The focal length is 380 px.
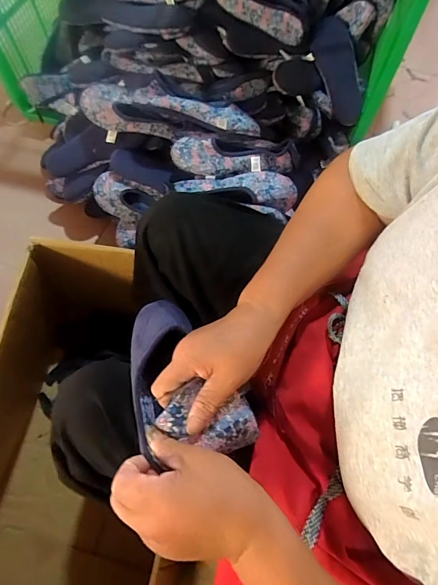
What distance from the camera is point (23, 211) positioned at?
1.04 meters

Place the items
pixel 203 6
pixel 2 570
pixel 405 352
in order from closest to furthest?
pixel 405 352 → pixel 2 570 → pixel 203 6

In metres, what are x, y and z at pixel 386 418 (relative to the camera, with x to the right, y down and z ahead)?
(0.120, 0.089, 0.273)

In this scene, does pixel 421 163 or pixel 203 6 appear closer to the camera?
pixel 421 163

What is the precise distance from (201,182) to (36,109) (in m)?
0.69

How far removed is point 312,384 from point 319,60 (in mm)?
873

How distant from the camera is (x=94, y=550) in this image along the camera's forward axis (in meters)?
0.72

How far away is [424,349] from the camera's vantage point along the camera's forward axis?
0.26 metres

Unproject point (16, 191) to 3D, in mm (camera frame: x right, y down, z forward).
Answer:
(-583, -293, 1072)

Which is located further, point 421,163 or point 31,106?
point 31,106

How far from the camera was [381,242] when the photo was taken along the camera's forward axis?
36.2 cm

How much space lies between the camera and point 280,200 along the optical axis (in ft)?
2.51

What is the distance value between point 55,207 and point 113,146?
0.30 metres

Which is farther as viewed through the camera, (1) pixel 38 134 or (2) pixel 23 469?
(1) pixel 38 134

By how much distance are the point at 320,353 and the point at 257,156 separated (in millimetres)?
514

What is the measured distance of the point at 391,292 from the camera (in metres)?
0.32

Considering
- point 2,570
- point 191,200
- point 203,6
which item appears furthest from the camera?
point 203,6

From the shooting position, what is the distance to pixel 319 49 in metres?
0.91

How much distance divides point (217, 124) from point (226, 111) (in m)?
0.04

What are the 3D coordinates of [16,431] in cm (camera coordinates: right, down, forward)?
(-42.9, 29.3, 80.9)

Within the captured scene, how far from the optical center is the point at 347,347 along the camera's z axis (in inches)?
13.91

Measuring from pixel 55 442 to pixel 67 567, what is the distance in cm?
46.8

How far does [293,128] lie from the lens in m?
0.90
